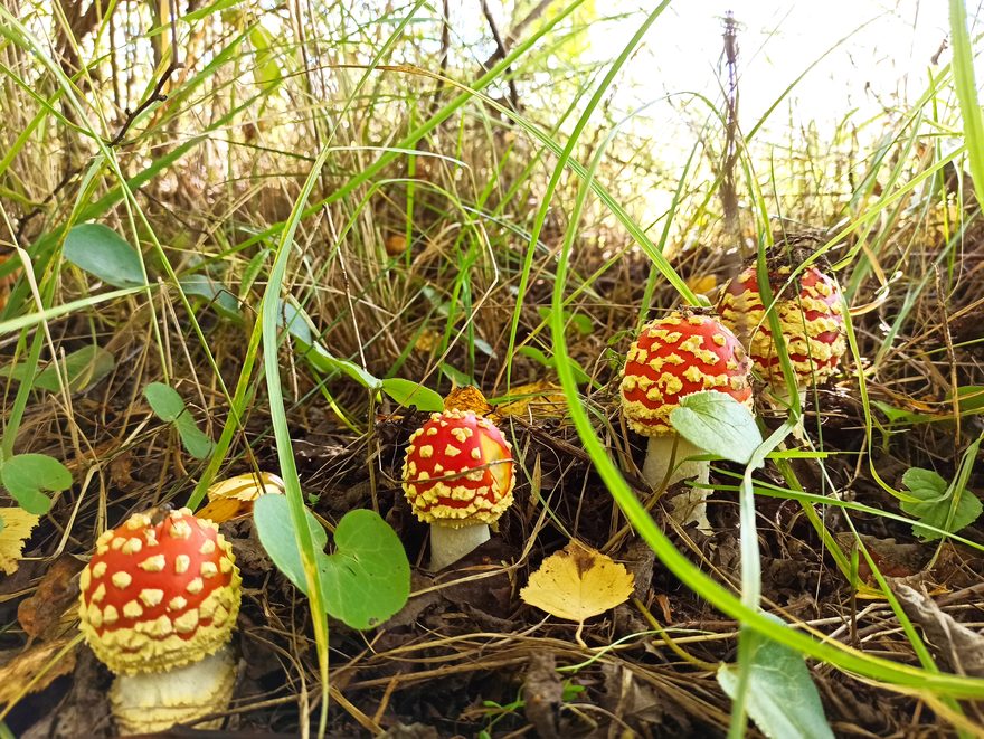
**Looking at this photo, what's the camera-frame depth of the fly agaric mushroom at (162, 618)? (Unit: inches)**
roughly 9.9 inches

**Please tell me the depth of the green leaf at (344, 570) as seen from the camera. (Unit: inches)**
roughly 10.6 inches

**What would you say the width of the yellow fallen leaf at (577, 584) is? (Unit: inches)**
roughly 1.5 inches

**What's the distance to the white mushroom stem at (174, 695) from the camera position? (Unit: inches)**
roughly 10.5 inches

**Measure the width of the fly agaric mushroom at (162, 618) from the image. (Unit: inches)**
roughly 1.8 inches

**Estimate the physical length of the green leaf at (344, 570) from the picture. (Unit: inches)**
roughly 2.1 inches

